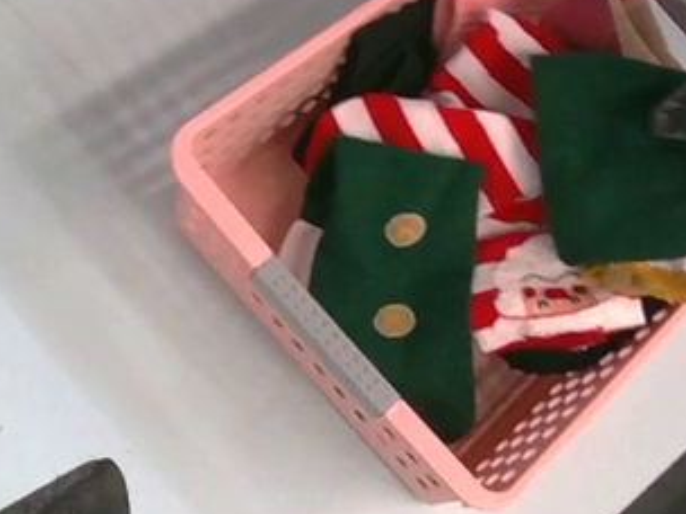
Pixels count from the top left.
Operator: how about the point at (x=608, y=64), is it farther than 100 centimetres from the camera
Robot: no
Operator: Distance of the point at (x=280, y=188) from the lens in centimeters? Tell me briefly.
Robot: 50.2 centimetres.
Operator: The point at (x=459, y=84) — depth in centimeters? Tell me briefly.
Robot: Looks like 47.8 centimetres.
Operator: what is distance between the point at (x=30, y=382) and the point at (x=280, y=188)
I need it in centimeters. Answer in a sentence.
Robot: It's about 15.4 centimetres.
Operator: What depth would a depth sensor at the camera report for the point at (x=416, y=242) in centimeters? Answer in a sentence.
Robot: The camera is 45.2 centimetres from the point at (x=416, y=242).
